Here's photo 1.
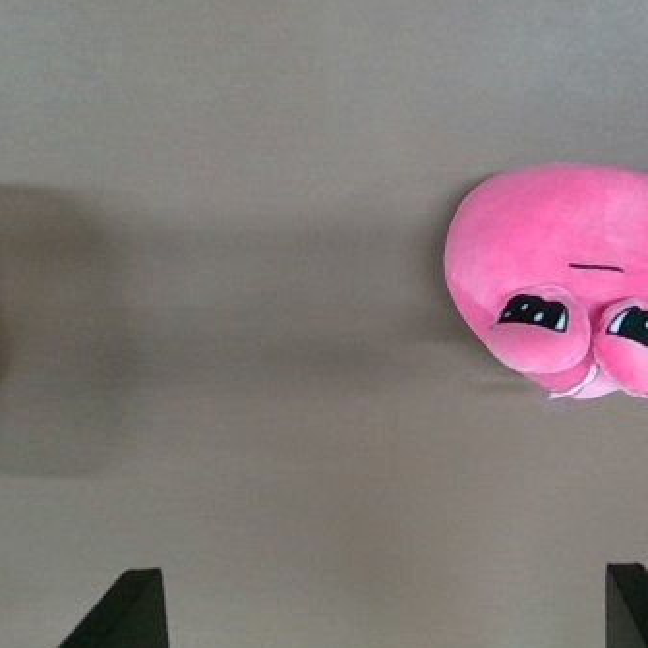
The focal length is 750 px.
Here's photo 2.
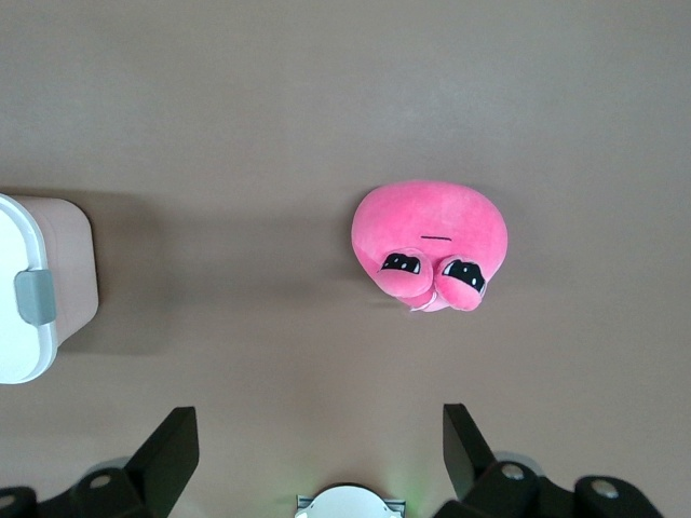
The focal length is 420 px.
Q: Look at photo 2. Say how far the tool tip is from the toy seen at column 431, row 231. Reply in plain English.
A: Approximately 33.4 cm.
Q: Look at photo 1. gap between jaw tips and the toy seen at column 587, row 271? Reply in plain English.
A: 32.9 cm from the fingertips.
